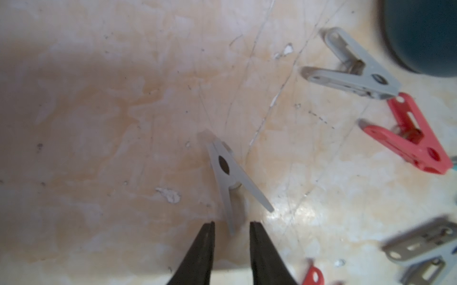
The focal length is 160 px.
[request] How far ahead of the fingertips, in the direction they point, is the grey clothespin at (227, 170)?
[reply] 0.023m in the pointing direction.
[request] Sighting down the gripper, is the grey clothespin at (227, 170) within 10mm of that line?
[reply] nope
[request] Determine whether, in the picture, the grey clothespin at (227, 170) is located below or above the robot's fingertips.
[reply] In the picture, the grey clothespin at (227, 170) is above the robot's fingertips.
